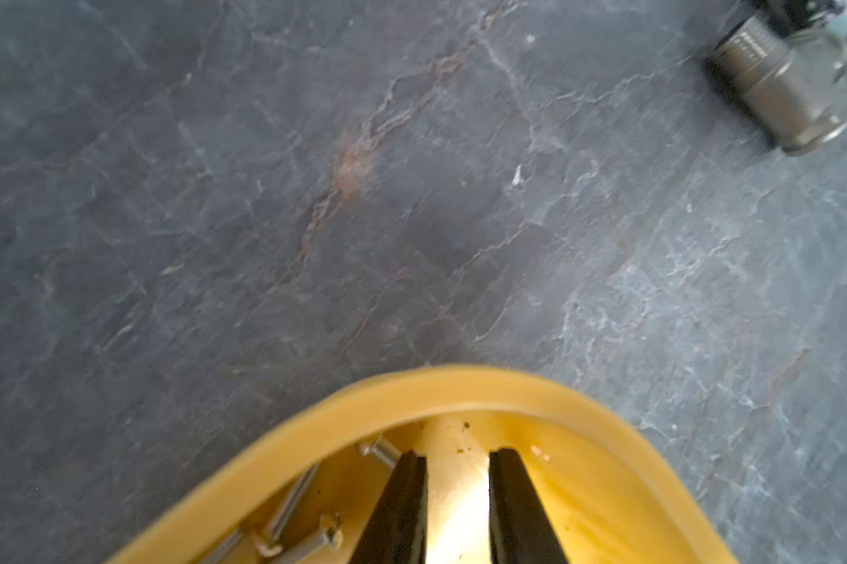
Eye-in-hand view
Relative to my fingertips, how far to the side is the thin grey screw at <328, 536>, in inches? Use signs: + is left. +1.3
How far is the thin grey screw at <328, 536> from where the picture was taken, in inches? 4.1
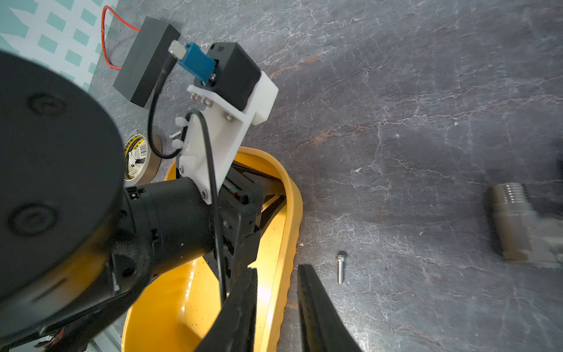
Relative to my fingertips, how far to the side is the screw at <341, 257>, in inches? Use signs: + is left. -2.4
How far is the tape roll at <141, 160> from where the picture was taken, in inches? 14.3
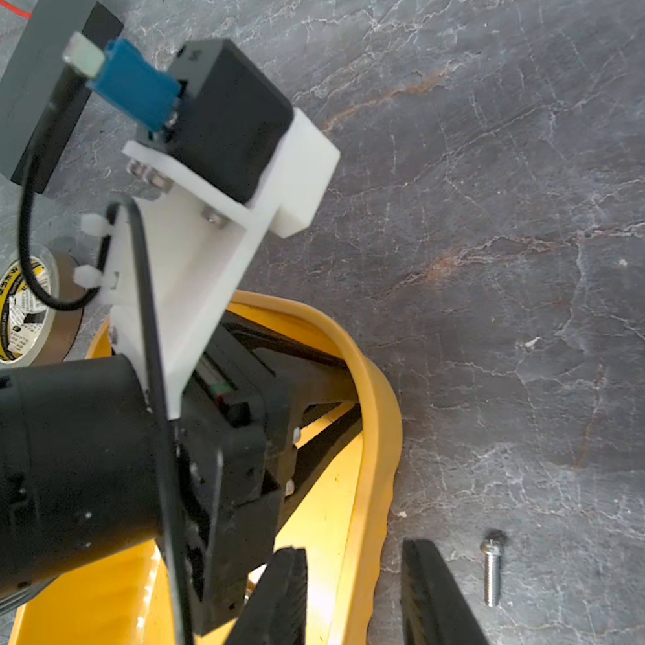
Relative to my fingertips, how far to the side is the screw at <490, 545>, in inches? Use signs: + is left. -2.2
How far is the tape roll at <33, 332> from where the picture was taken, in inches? 13.2
